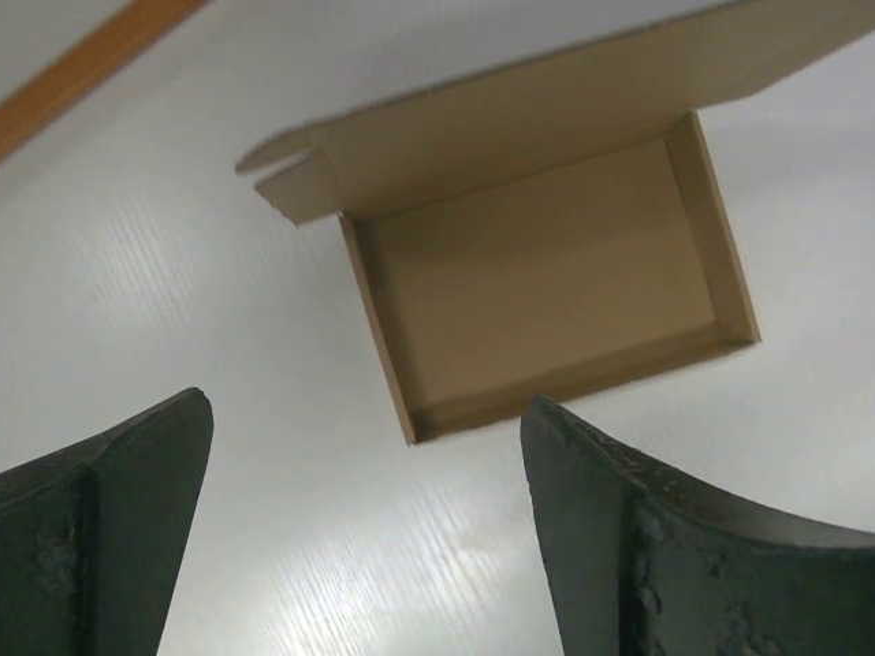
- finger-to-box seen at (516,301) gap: 21.5 cm
